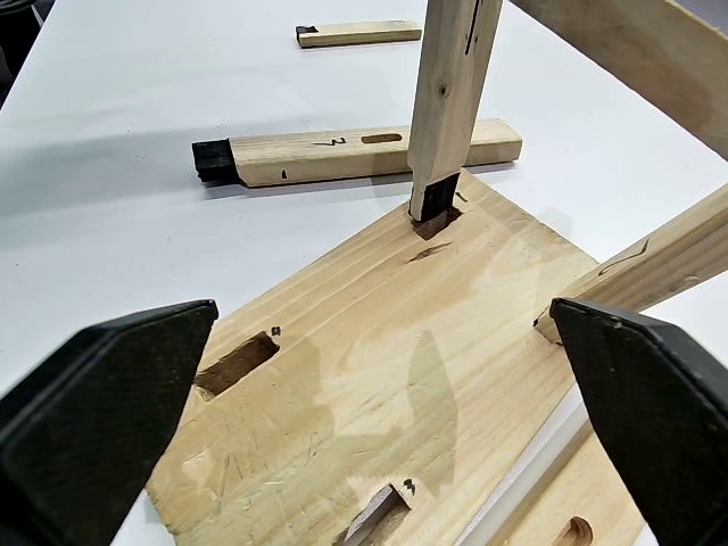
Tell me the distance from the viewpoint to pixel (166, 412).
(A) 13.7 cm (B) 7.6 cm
B
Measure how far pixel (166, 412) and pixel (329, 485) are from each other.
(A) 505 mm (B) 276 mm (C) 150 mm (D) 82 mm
D
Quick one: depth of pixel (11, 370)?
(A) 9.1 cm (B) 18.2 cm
B
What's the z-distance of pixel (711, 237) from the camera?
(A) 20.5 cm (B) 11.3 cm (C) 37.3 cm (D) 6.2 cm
B
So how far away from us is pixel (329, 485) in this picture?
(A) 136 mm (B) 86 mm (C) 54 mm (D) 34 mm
A
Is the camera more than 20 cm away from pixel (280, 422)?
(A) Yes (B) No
B
